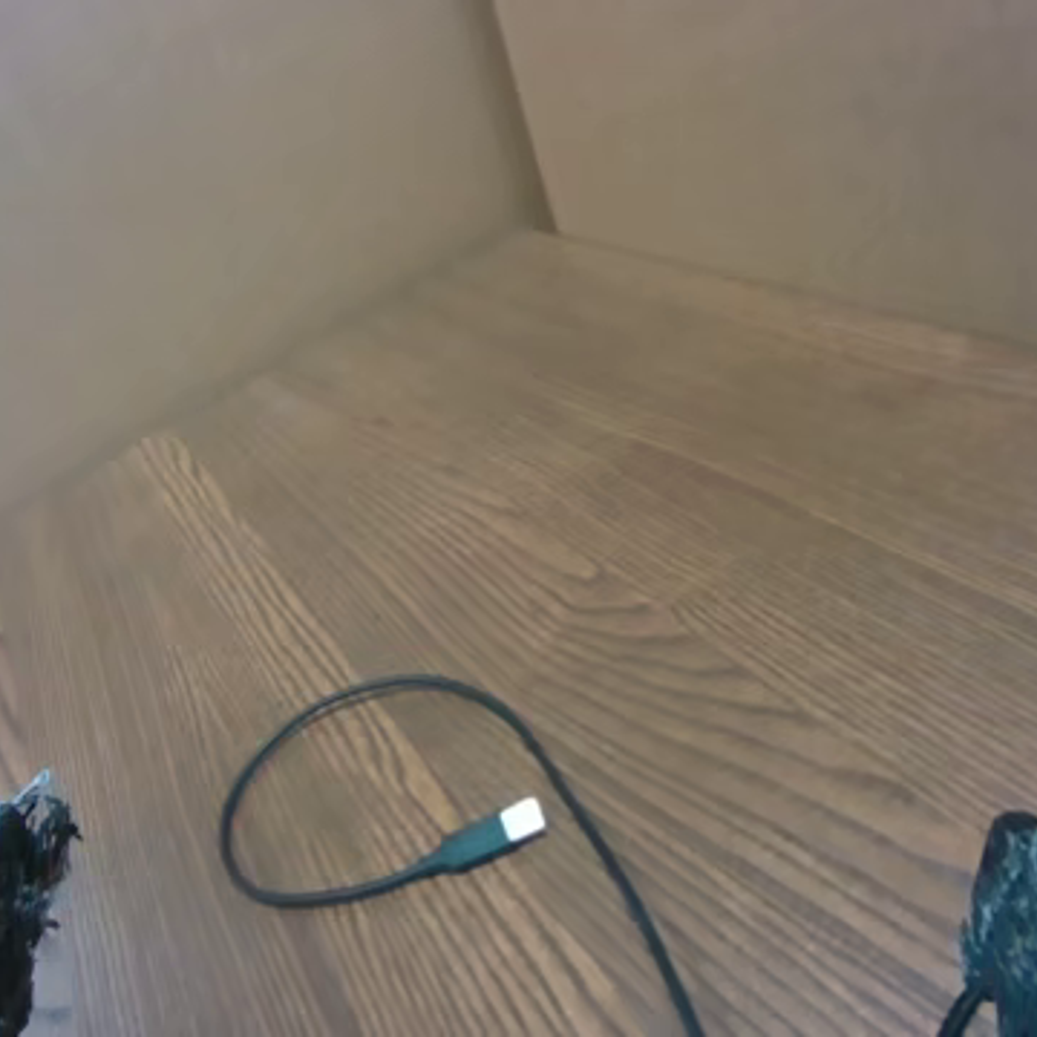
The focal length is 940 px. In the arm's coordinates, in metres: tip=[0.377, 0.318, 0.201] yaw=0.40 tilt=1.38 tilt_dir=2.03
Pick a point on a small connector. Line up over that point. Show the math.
Small connector: at (505, 831)
Where the gripper would land: below the image
Offset right in the image ≈ -0.070 m
Offset up in the image ≈ 0.158 m
Image right, in the arm's axes = (cos(yaw), sin(yaw)) = (cos(0.40), sin(0.40)) = (0.921, 0.389)
Image up, in the arm's axes = (-sin(yaw), cos(yaw)) = (-0.389, 0.921)
Move = offset right * image right + offset up * image up = -0.070 * (0.921, 0.389) + 0.158 * (-0.389, 0.921) = (-0.126, 0.118) m
Target = tip + move = (0.377, 0.318) + (-0.126, 0.118) = (0.251, 0.436) m
Distance to move = sqrt((-0.126)^2 + 0.118^2) = 0.173 m
Lined up before moving (within 0.02 m)? 0.173 >= 0.02, so no
